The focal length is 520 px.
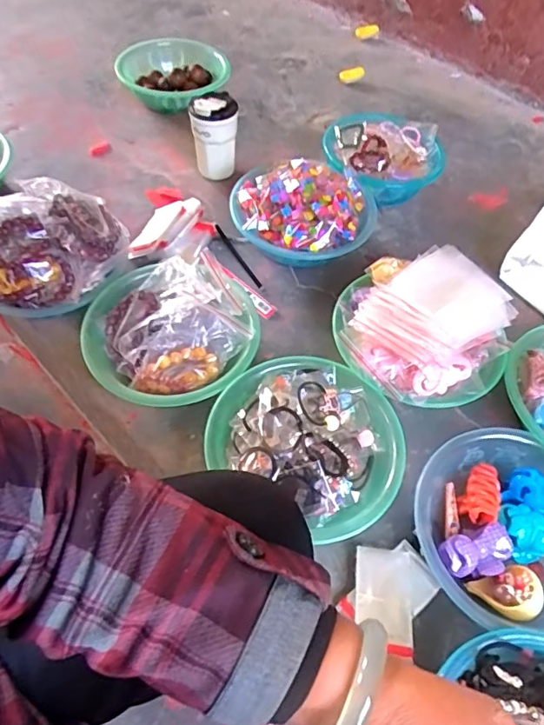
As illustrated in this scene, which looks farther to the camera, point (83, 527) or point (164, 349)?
point (164, 349)

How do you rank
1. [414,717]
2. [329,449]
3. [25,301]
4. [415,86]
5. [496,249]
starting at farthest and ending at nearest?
1. [415,86]
2. [496,249]
3. [25,301]
4. [329,449]
5. [414,717]

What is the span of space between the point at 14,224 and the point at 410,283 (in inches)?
22.60

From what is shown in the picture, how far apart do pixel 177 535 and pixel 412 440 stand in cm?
48.5

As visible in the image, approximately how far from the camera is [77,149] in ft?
3.430

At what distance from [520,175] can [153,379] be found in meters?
0.857

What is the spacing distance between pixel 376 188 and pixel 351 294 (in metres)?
0.281

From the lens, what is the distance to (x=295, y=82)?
1204 mm

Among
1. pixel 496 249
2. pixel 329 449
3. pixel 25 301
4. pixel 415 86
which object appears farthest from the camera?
pixel 415 86

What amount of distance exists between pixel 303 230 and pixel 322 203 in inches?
2.07

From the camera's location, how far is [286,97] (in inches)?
46.14

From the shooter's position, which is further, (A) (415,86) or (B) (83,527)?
(A) (415,86)

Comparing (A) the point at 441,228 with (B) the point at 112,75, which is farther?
(B) the point at 112,75

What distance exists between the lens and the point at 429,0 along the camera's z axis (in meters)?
1.226

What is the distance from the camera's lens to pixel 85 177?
105.7 centimetres

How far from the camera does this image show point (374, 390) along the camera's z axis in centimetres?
67.3

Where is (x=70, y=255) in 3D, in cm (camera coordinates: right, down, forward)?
(-29.1, -15.5, 75.7)

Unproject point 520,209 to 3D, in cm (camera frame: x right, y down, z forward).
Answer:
(48.5, -30.0, 102.2)

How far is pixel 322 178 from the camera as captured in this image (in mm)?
856

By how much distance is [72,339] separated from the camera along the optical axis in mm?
796

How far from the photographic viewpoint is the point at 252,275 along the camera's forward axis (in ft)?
2.961

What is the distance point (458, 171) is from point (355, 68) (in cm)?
39.1

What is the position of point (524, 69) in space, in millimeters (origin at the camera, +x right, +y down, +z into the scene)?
(566, -656, 1174)
